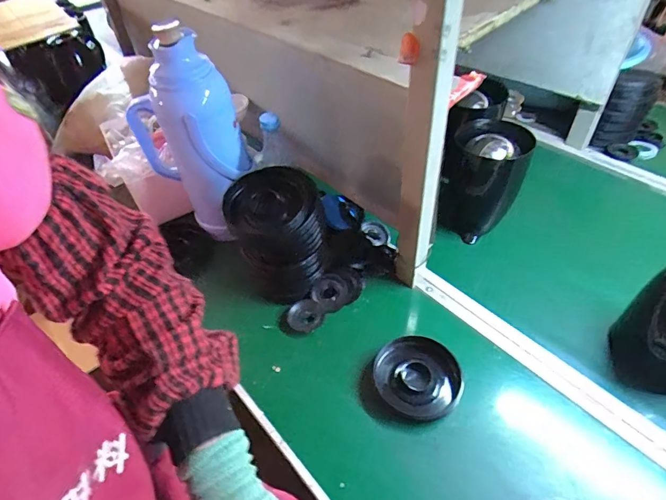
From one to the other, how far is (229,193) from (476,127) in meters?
0.437

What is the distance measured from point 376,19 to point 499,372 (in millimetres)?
576

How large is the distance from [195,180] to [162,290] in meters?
0.408

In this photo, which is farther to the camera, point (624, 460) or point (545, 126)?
point (545, 126)

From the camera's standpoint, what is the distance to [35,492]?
219mm

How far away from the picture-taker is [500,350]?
0.610 metres

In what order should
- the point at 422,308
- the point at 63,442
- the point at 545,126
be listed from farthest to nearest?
the point at 545,126 > the point at 422,308 > the point at 63,442

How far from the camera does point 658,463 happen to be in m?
0.498

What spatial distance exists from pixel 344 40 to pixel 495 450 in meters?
0.603

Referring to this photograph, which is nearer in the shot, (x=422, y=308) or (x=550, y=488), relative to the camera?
(x=550, y=488)

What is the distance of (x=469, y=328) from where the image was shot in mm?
635

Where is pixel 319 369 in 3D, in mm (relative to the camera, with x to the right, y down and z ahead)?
(-20, 179, 614)

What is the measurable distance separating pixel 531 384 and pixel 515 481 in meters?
0.129

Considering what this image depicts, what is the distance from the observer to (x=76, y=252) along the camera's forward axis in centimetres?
31.3

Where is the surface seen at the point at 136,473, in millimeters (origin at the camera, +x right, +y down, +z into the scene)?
(-147, 167, 309)

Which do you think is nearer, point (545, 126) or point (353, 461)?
point (353, 461)

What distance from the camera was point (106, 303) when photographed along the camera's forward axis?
0.347 metres

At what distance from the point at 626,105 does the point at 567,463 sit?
28.34 inches

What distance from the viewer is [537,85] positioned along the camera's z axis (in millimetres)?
895

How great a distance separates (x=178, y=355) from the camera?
13.40 inches

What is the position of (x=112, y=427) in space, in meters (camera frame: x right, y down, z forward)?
(-0.155, 0.125, 0.291)

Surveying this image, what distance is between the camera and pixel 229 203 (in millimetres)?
602

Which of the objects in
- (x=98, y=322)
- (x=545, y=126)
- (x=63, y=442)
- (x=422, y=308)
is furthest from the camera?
(x=545, y=126)
